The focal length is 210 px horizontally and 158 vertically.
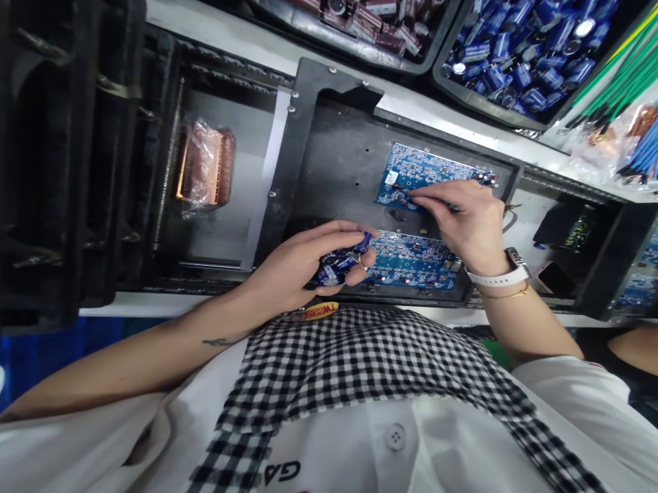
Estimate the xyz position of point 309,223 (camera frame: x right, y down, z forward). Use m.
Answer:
(-0.020, -0.034, 0.252)

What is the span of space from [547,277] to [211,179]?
0.758 metres

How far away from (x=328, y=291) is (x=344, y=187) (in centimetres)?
15.4

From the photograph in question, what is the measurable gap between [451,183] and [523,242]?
40.1cm

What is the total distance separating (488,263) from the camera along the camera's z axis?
0.673ft

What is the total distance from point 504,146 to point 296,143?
10.84 inches

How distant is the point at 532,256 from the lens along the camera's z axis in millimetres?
444

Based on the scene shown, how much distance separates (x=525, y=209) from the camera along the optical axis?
41.3cm

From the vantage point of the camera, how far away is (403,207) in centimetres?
25.8

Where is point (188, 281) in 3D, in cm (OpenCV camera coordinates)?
(-16.8, 5.6, 29.7)

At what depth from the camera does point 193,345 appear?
18.8 centimetres

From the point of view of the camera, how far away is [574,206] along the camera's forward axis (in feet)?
1.226

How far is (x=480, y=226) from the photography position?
0.619 feet

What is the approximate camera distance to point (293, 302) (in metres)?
0.193

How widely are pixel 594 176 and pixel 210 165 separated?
22.20 inches

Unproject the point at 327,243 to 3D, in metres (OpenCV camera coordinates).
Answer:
(0.000, -0.004, 0.177)

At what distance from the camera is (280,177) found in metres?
0.196

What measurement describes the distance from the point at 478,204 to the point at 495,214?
0.070 ft
